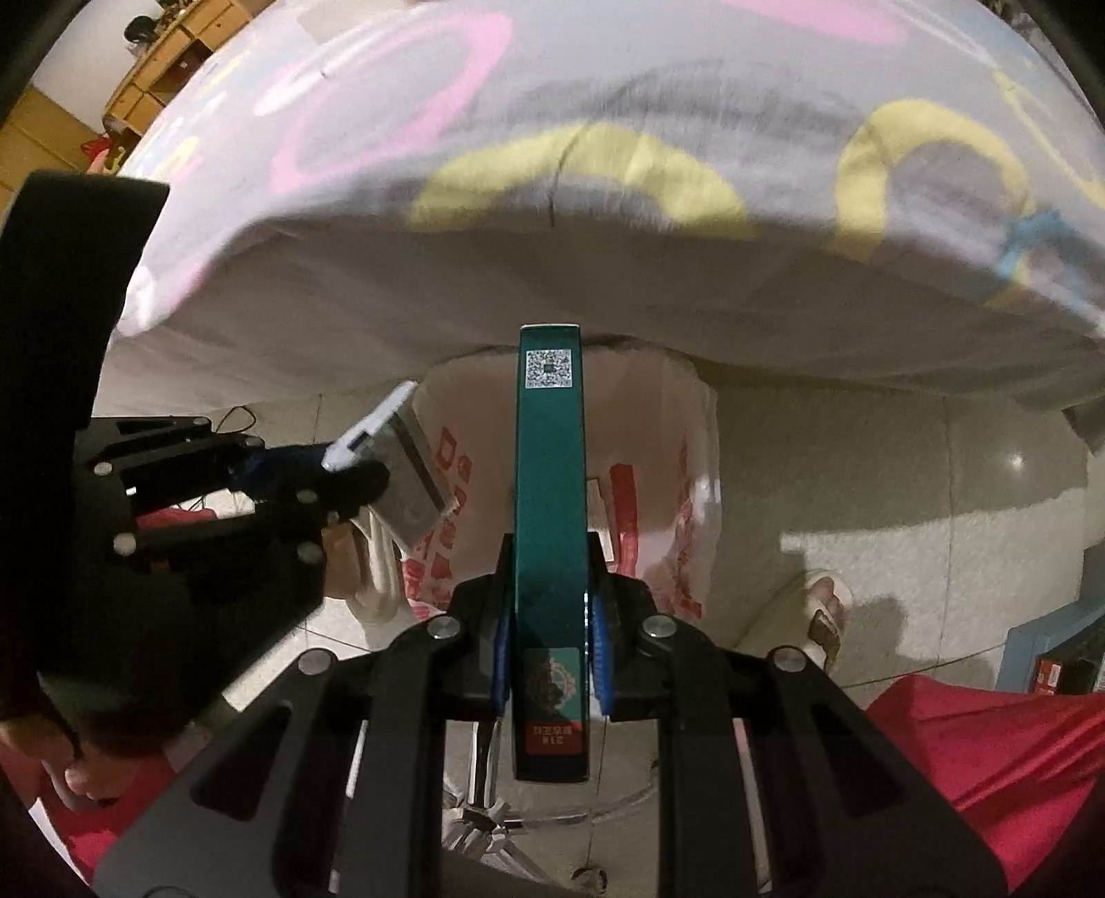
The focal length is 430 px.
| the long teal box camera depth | 9.6 cm |
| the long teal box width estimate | 1.6 cm |
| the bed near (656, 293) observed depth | 15.8 cm |
